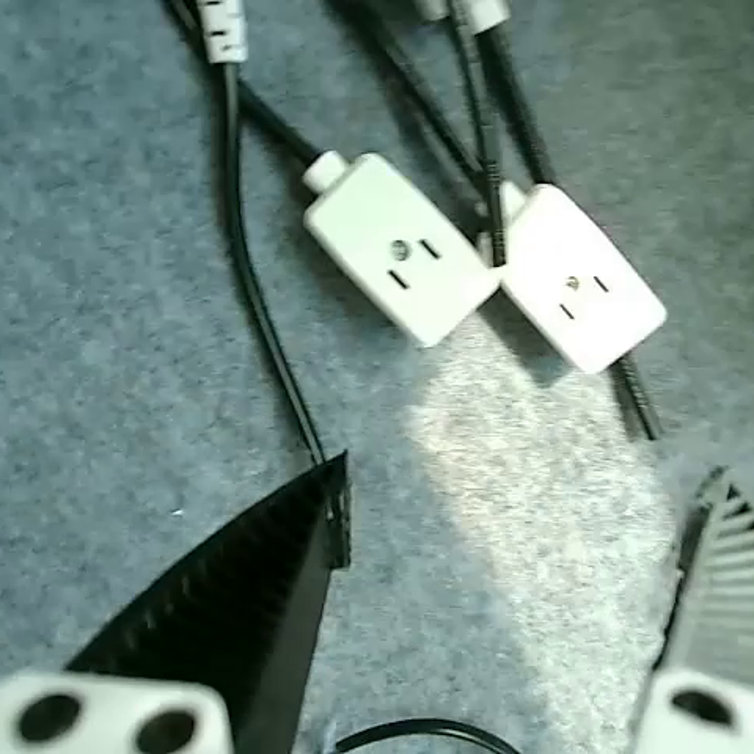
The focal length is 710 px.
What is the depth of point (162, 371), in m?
0.218
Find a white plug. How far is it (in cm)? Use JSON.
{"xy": [380, 228], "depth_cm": 19.0}
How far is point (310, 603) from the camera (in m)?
0.108
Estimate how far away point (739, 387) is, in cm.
23.4
